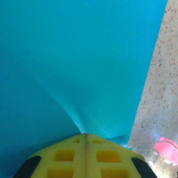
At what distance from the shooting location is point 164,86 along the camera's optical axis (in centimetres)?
14.5

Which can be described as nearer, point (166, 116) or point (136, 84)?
point (136, 84)

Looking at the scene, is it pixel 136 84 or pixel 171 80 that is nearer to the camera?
pixel 136 84

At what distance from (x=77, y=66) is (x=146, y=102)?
0.084 metres

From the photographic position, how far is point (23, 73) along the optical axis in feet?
0.199

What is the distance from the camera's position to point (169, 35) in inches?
5.02

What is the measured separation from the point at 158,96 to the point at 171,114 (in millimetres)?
53

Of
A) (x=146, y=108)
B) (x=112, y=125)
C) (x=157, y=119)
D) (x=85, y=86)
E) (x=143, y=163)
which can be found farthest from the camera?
(x=157, y=119)

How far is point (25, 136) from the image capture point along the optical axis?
0.068 metres

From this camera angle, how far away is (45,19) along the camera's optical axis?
0.061 m

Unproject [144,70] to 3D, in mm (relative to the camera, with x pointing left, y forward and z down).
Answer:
(-45, 118, -15)

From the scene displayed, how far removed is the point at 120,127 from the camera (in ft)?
0.379

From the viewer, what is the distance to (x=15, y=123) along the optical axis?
0.063 m

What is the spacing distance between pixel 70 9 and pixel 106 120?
0.242 feet

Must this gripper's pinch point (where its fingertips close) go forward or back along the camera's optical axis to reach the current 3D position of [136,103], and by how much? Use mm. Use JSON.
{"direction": "forward", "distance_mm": 30}

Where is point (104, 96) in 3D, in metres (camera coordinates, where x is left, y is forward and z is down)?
(-0.010, 0.097, 0.005)

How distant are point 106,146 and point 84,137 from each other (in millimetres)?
15

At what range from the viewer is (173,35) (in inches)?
5.20

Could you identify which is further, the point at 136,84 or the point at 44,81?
the point at 136,84

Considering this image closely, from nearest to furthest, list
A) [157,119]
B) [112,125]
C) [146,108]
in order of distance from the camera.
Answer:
[112,125] < [146,108] < [157,119]

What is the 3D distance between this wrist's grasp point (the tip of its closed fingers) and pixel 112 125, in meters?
0.027

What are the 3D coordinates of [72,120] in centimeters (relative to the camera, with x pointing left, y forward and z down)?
(0.9, 8.4, 1.9)

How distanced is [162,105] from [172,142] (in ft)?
0.278

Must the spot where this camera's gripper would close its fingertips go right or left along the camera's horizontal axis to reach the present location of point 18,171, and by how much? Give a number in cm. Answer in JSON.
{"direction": "left", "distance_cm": 2.5}

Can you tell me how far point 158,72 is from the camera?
0.132 metres

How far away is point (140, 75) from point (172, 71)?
5.4cm

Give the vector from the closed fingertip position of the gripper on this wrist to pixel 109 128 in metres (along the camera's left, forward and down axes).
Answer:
(-0.017, 0.014, -0.005)
